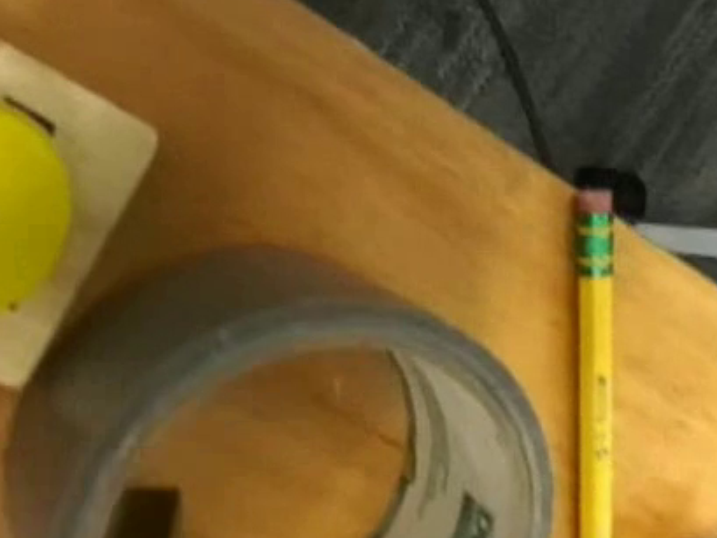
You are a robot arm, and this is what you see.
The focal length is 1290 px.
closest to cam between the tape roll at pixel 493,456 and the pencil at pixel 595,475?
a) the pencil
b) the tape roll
b
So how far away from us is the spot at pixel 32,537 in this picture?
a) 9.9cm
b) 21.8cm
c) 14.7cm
b
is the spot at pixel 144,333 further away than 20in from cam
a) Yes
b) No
b
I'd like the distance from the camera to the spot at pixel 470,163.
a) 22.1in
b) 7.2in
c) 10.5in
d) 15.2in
c
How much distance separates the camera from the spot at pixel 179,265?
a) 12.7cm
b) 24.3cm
b
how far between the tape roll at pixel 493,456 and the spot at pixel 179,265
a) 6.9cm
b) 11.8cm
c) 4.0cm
a
